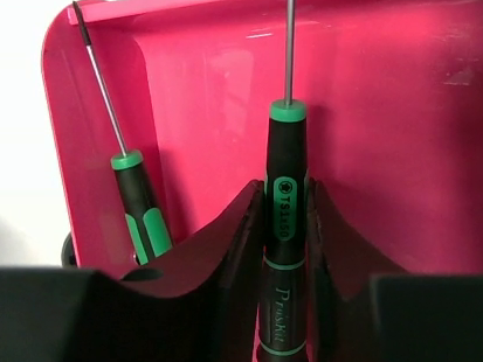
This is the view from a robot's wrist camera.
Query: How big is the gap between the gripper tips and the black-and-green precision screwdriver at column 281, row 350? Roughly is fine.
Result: 0.05 metres
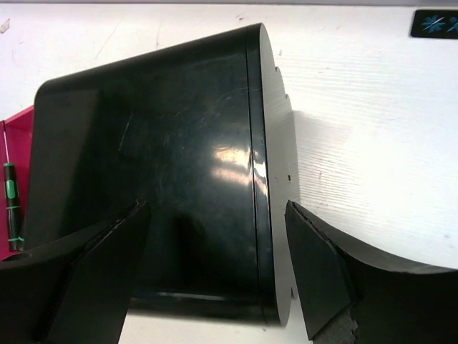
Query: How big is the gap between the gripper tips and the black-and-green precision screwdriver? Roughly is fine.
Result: 0.28 metres
